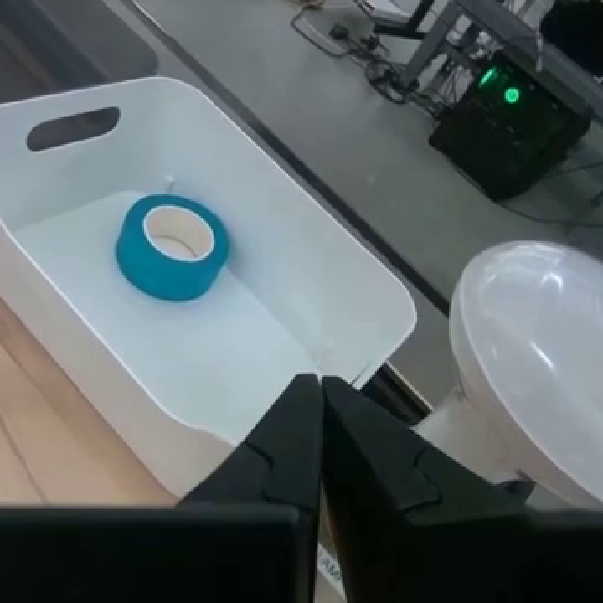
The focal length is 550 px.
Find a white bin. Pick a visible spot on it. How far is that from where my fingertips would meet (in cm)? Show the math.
Where the fingertips would meet: at (322, 397), depth ~ 10.9 cm
White bin: at (180, 367), depth ~ 29.3 cm
Forward = object depth - fingertip depth = 29.3 - 10.9 = 18.4 cm
Right of the fingertips ~ -5.8 cm
Down from the fingertips ~ 1.5 cm
Straight-line distance = sqrt(forward**2 + right**2 + down**2) = sqrt(18.4**2 + (-5.8)**2 + 1.5**2) = 19.4 cm
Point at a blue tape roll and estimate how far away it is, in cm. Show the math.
Pixel: (173, 267)
Opposite edges: (122, 223), (218, 271)
Span in pixels = sqrt((218 - 122)**2 + (271 - 223)**2) = 107 px
True span ~ 6.0 cm
Depth = focal length * true span / span in pixels = 550 * 6.0 / 107 = 30.8 cm
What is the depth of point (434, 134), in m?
2.621
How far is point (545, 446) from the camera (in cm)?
13.2
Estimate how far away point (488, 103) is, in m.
2.425
